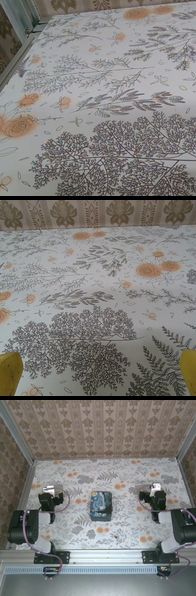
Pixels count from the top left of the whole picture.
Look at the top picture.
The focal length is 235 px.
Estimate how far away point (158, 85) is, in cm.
24.4
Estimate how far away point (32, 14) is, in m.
0.430
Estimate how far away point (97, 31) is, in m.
0.340
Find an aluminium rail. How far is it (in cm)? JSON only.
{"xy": [15, 13], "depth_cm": 41.4}
